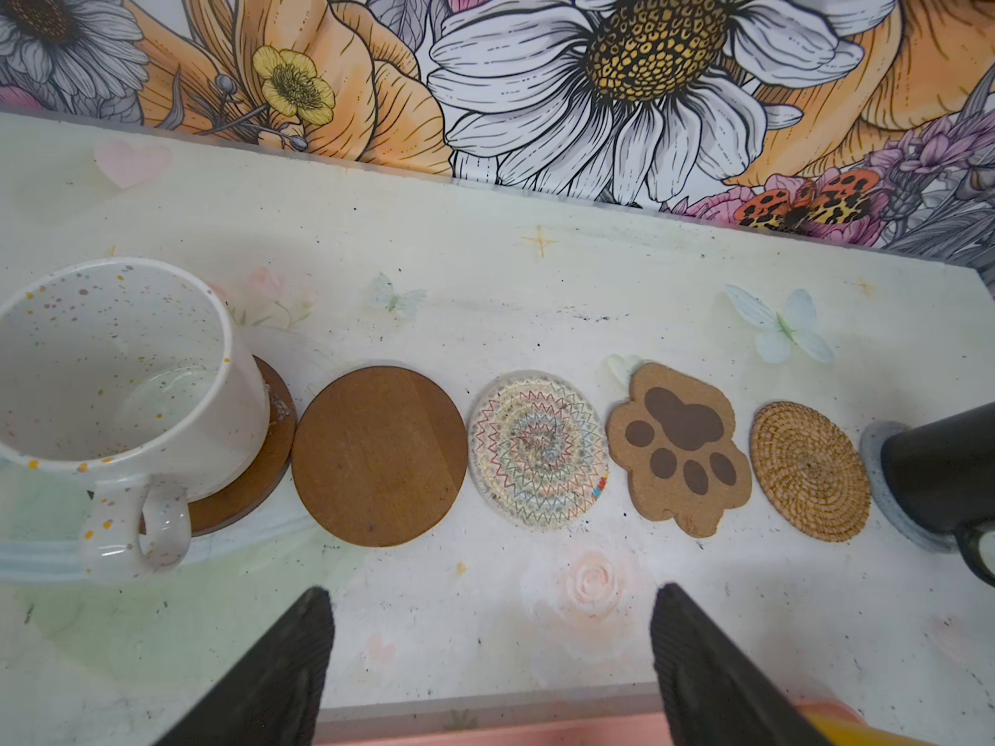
**Please estimate the fingertips' distance from the grey-blue coaster at [880, 478]. Report lengths in metres. Just the number.**
0.419

**Which side of the fingers is the rattan round at [812, 471] on, and how far over? Report lengths in metres.**
right by 0.261

**Fingertips to the bare brown disc at [379, 458], what's the distance? Report lengths in metres. Just the number.**
0.192

**How far should I advance the hand so its fingertips are level with the white speckled cup at [110, 392]? Report lengths in metres. Just the number.**
0.144

**For alignment with the woven round at [538, 450], would you move the gripper left or right?**
right

**Say whether the arm needs to shift left or right to align with the white speckled cup at [110, 392].**
left

**Advance the TCP 0.12 meters along its approach direction: would it remain short of the rattan round at [812, 471]?**
Yes

